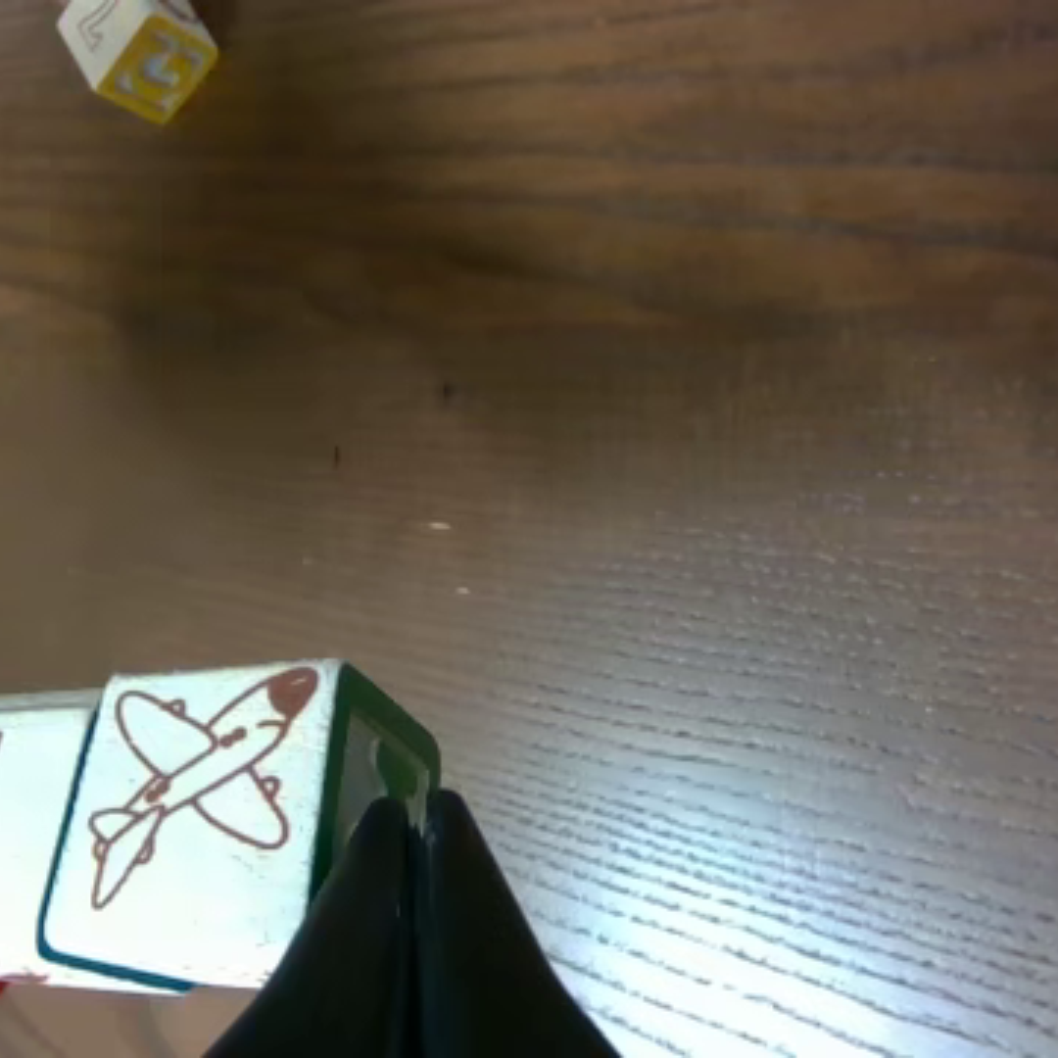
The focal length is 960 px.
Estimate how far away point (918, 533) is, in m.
0.19
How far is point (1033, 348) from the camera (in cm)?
17.8
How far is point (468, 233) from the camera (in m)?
0.24
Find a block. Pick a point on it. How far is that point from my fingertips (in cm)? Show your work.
Where the fingertips would meet: pixel (386, 875), depth ≈ 9.5 cm
Block: pixel (242, 759), depth ≈ 9.7 cm
Forward = object depth - fingertip depth = 9.7 - 9.5 = 0.2 cm
Right of the fingertips ≈ -1.5 cm
Down from the fingertips ≈ -1.1 cm
Straight-line distance = √(forward² + right² + down²) = √(0.2² + (-1.5)² + (-1.1)²) = 1.9 cm
